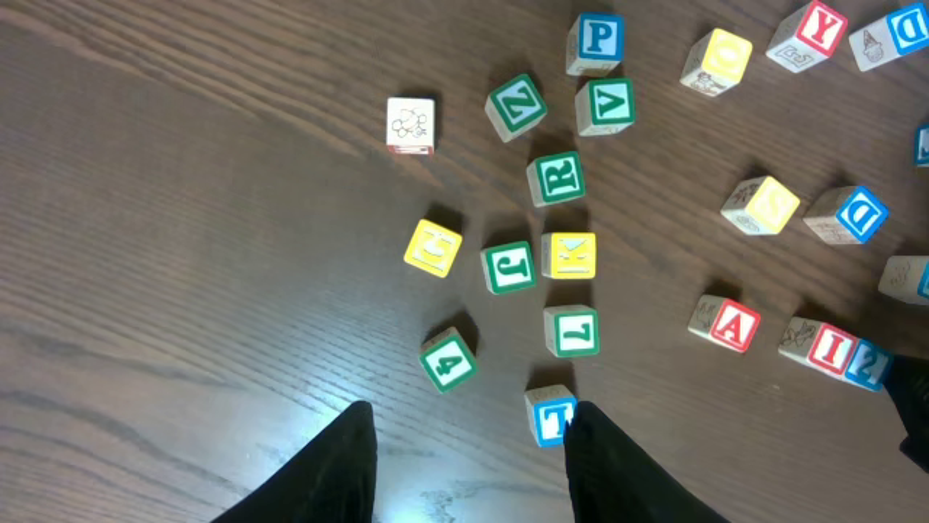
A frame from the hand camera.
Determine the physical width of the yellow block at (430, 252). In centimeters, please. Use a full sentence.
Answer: The real-world width of the yellow block at (430, 252) is close to 3.0 centimeters.
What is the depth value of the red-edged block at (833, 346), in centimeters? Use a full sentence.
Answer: The red-edged block at (833, 346) lies at roughly 32.7 centimeters from the camera.
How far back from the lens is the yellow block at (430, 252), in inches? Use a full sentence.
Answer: The range from the camera to the yellow block at (430, 252) is 12.0 inches.
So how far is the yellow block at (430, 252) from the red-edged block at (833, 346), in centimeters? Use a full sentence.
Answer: Measured in 3D, the distance from the yellow block at (430, 252) to the red-edged block at (833, 346) is 28.9 centimeters.
